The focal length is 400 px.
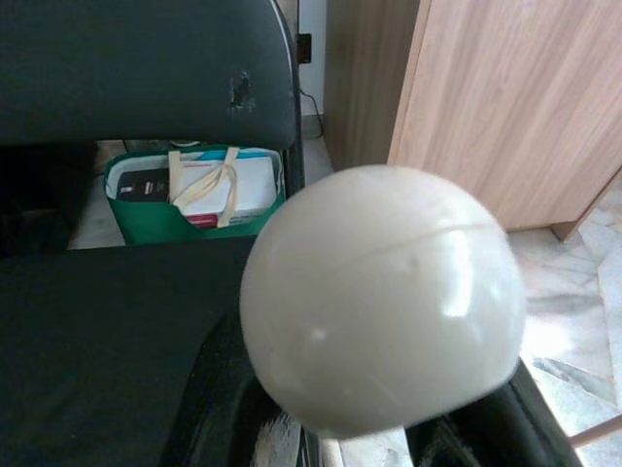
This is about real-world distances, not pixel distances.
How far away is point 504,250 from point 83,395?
0.44 metres

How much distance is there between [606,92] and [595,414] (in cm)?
63.3

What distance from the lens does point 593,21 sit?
1.966ft

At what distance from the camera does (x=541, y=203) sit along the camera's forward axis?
3.083ft

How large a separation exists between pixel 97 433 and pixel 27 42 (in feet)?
1.13

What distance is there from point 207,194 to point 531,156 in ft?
2.21

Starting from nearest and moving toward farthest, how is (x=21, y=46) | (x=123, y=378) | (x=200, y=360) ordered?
(x=200, y=360) → (x=21, y=46) → (x=123, y=378)

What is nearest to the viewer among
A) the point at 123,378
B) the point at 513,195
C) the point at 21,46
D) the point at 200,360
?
the point at 200,360

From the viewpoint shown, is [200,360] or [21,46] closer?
[200,360]

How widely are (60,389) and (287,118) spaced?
34.8cm

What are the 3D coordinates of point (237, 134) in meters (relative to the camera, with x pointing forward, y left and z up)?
(0.371, 0.074, 0.096)

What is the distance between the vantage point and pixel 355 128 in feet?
3.03

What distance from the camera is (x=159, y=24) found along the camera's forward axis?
323 mm

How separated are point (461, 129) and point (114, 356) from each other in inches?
25.58

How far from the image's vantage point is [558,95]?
697 millimetres

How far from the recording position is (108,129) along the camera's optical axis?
1.171 feet

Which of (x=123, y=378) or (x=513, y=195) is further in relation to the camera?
(x=513, y=195)

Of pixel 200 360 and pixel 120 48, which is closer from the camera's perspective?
pixel 200 360

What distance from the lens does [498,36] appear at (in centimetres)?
58.5

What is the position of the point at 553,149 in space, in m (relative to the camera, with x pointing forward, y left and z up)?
(0.803, -0.489, 0.181)

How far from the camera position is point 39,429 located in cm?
36.4

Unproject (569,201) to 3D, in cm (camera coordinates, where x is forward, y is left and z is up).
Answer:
(95.4, -61.8, 8.6)

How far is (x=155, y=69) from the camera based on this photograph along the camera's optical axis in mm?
338
